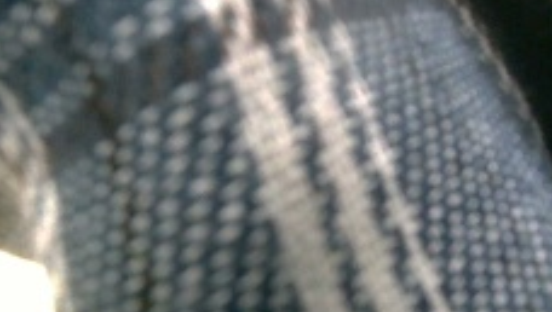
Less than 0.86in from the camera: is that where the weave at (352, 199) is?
No.
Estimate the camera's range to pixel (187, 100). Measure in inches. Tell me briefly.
1.9in, roughly.
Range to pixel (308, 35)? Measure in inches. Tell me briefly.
2.0in or so.
